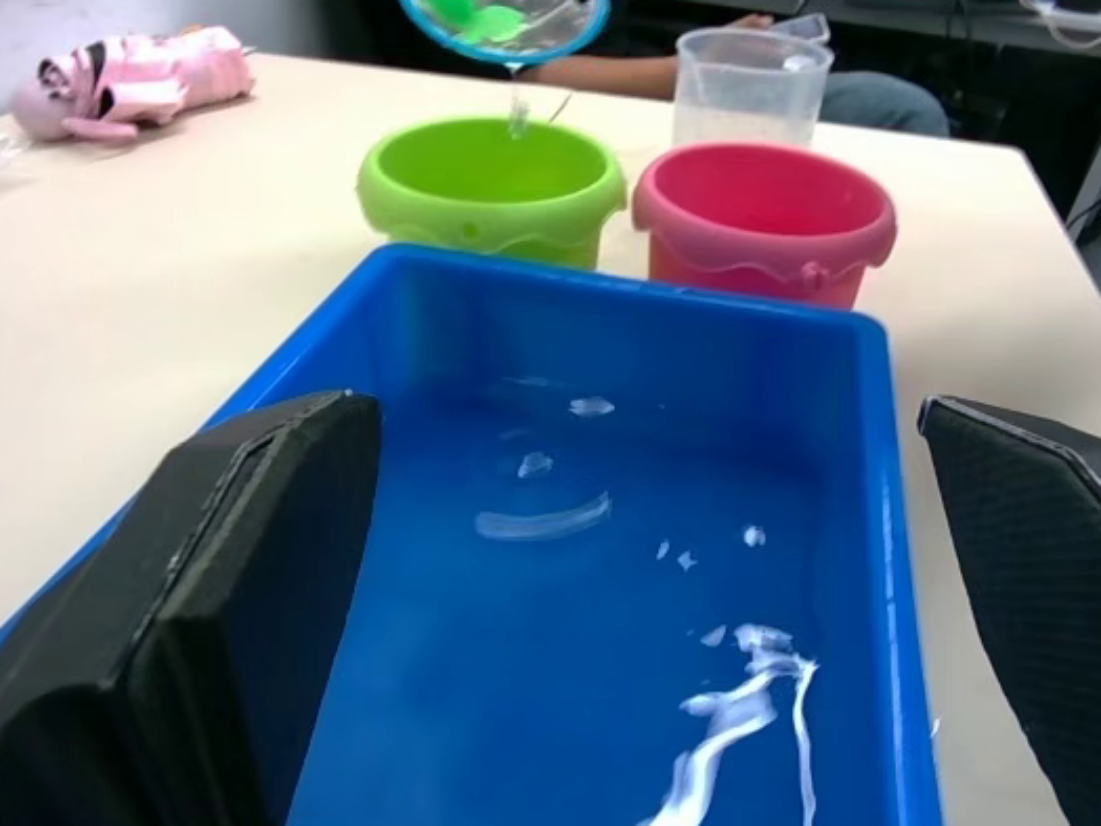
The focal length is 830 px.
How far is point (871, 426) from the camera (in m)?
0.268
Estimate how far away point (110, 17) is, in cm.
75.0
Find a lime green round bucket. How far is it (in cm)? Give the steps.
Pixel: (527, 208)
Endpoints: (364, 165), (621, 205)
Size in the image = sqrt((621 - 364)**2 + (205 - 165)**2) = 260 px
True size ~ 12.0 cm
Distance from the camera = focal length * true size / size in the image = 830 * 12.0 / 260 = 38.3 cm
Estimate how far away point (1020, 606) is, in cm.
8.0
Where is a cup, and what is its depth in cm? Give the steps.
Pixel: (749, 82)
Endpoints: (676, 85), (823, 87)
Size in the image = sqrt((823 - 676)**2 + (87 - 85)**2) = 147 px
True size ~ 9.7 cm
Distance from the camera = focal length * true size / size in the image = 830 * 9.7 / 147 = 54.8 cm
